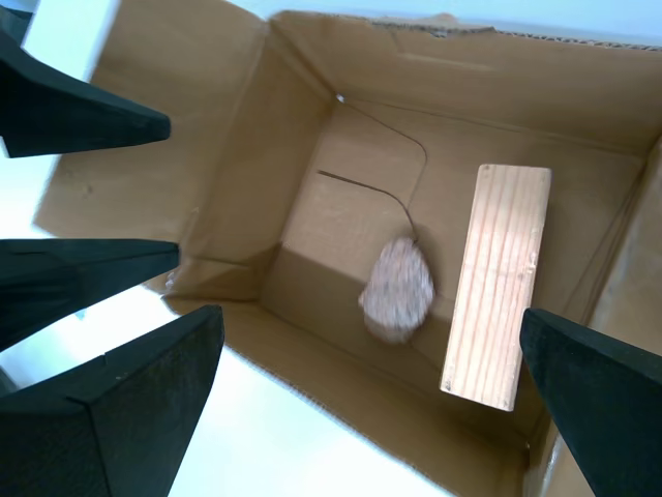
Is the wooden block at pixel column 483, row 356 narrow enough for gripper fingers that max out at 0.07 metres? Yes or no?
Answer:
yes
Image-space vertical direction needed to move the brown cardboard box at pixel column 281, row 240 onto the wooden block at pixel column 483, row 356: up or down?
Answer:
down
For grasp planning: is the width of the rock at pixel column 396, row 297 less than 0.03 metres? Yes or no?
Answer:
no
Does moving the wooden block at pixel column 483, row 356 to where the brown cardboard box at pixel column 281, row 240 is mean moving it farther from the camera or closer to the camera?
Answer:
farther
